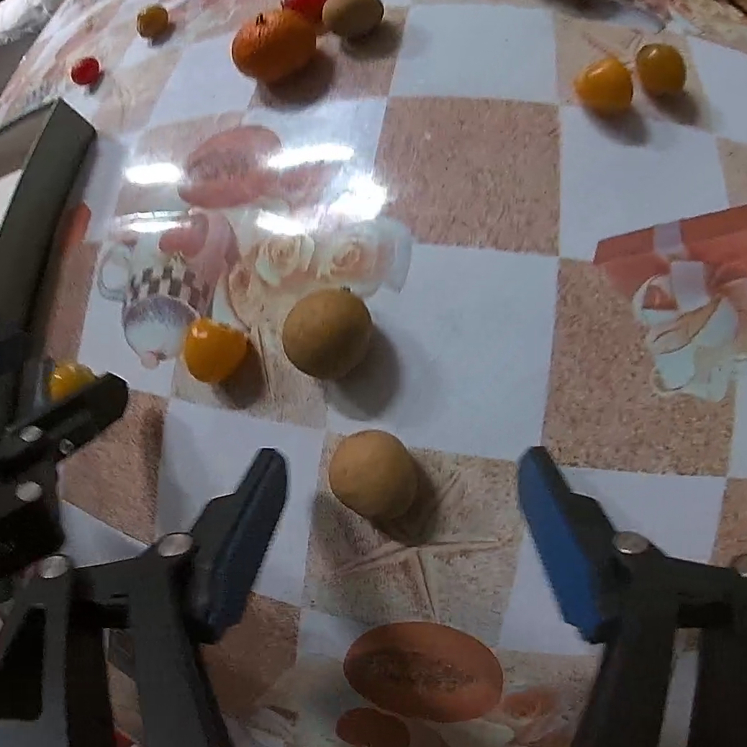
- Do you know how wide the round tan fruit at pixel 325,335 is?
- About 0.025 m, judging by the image.
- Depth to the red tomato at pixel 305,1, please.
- About 0.158 m from the camera.
